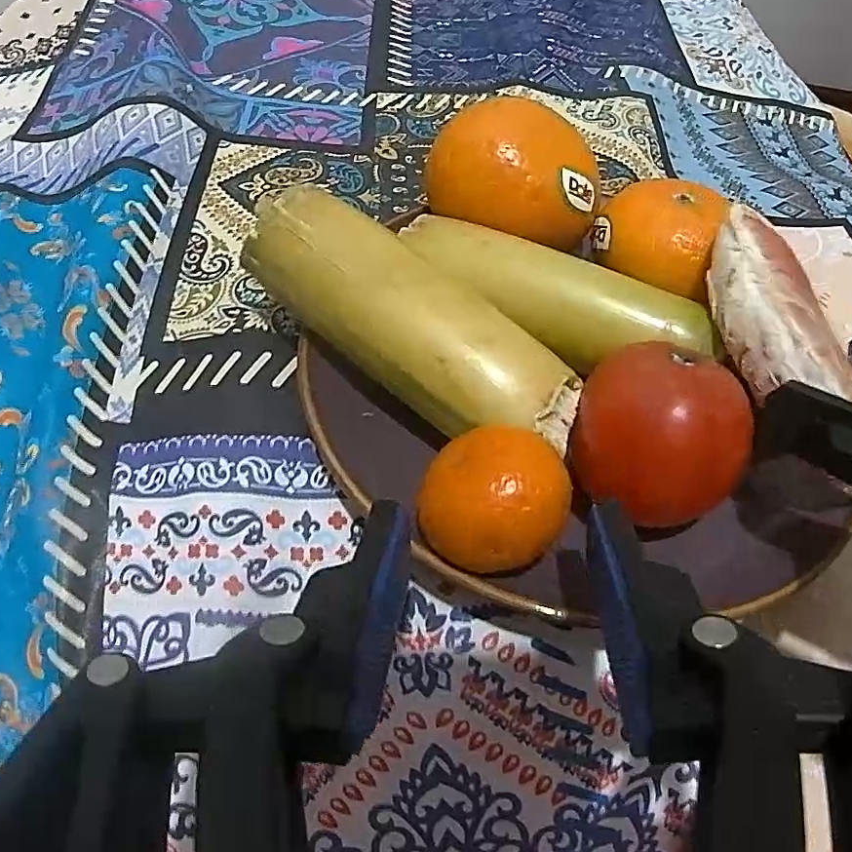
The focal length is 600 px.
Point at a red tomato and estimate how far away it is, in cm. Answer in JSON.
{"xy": [660, 430], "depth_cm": 13.3}
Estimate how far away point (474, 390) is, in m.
0.15
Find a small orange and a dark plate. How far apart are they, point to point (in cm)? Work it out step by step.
Small orange: at (494, 498), depth: about 12.1 cm
Dark plate: at (745, 566), depth: about 14.3 cm
Gap across the image: about 7.1 cm
Depth gap = 14.3 - 12.1 = 2.2 cm
Total distance = sqrt(gap across the image^2 + depth gap^2) = sqrt(7.1^2 + 2.2^2) = 7.4 cm
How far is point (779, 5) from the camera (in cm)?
138.9
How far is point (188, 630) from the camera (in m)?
0.13
